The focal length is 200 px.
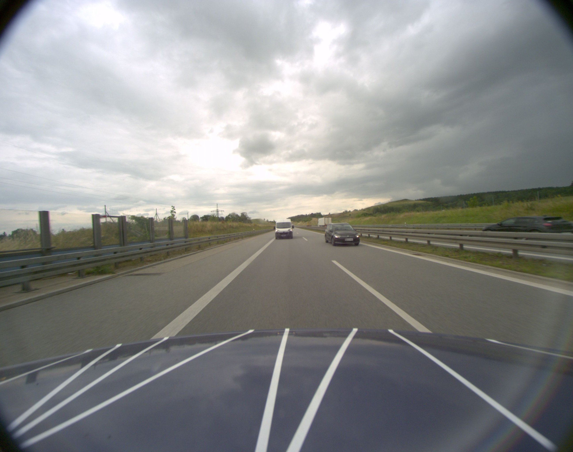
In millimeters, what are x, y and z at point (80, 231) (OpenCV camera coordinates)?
(-11817, 164, 11493)

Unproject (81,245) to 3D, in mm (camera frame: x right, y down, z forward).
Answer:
(-10394, 899, 10155)

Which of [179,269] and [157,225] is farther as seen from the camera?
[157,225]

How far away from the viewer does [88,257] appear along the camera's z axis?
21.9ft

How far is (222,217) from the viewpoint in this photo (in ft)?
109

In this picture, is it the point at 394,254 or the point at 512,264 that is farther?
the point at 394,254

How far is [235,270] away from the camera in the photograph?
7785 mm

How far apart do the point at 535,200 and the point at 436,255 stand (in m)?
23.8

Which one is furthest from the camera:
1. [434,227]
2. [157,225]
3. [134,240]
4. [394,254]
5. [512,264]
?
[434,227]

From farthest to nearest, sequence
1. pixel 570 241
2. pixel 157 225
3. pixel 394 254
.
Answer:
1. pixel 157 225
2. pixel 394 254
3. pixel 570 241

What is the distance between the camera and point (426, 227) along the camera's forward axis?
30.9 m

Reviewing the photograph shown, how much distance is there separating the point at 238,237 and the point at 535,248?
1039 inches

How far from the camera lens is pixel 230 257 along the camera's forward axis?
37.0ft

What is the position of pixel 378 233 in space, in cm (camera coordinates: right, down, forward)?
(717, 42, 1584)

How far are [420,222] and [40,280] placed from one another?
1724 inches

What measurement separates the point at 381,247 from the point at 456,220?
78.2 feet

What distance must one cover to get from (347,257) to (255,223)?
5504 cm

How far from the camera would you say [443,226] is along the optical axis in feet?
88.9

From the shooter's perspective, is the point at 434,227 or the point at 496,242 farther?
the point at 434,227

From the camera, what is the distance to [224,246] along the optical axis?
1739 cm

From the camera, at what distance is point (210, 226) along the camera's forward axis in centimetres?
2613

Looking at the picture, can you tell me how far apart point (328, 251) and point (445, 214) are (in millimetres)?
31073

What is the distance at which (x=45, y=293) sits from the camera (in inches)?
210
